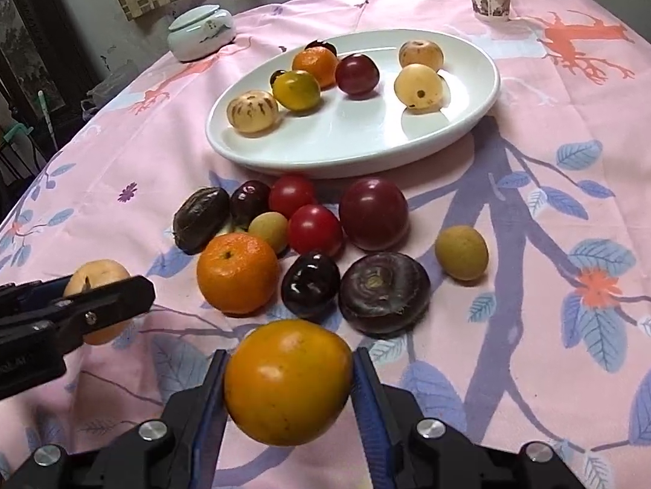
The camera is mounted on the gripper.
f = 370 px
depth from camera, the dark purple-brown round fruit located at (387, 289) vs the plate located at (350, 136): closer
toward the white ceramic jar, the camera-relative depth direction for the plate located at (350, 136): farther
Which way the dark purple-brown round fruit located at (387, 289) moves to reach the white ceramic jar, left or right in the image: left.
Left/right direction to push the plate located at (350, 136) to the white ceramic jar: left.
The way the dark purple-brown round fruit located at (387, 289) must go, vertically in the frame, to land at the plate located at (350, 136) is up.
